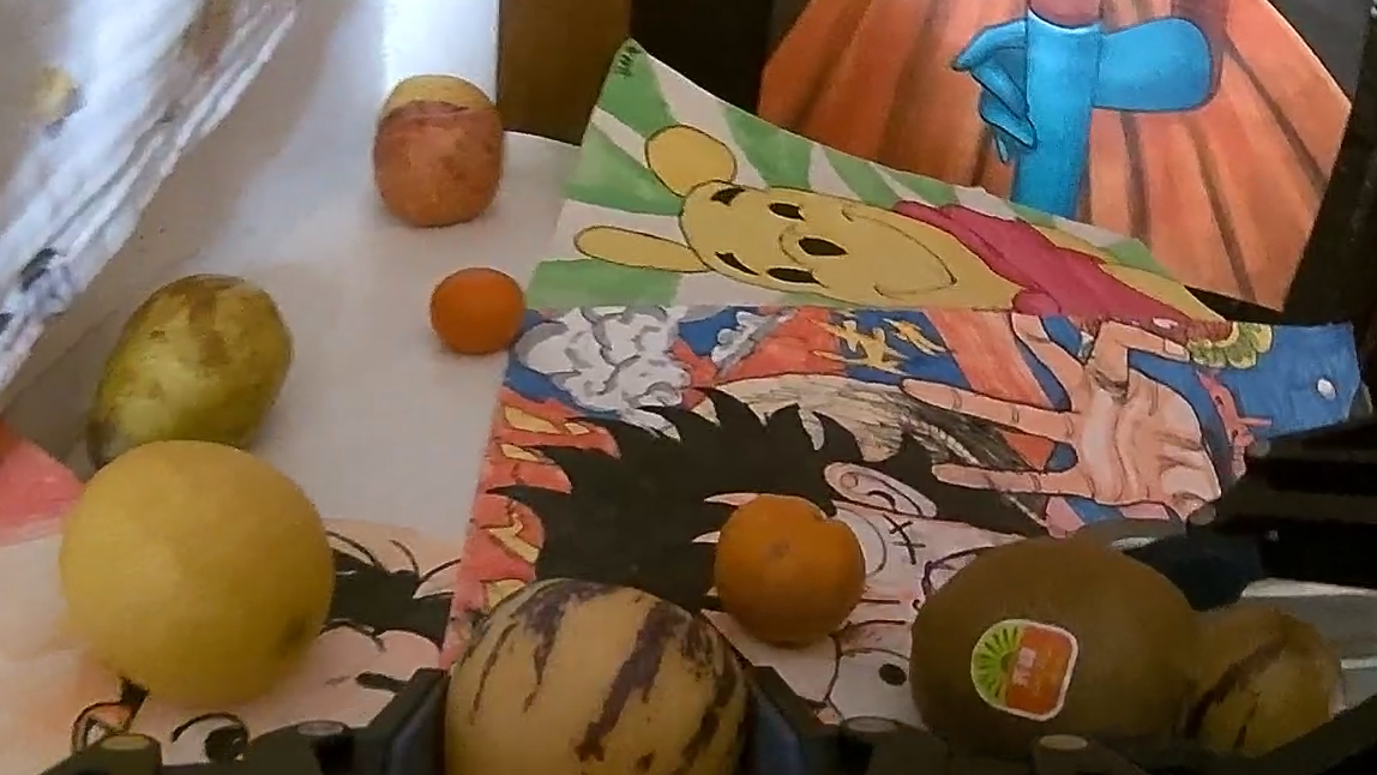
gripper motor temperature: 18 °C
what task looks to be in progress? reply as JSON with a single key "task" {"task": "gripping or picking up a purple-striped yellow fruit"}
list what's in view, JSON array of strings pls ["purple-striped yellow fruits", "round yellow fruit", "green-yellow pear-like fruit", "red and yellow apple-like fruit", "orange citrus fruits", "brown fruit with a sticker", "colorful cartoon drawings", "gripper jaws"]
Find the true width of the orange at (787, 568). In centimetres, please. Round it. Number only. 4
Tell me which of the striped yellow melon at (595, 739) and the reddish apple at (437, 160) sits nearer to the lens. striped yellow melon
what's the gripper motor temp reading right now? The gripper motor is reading 18 °C.
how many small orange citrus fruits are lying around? two
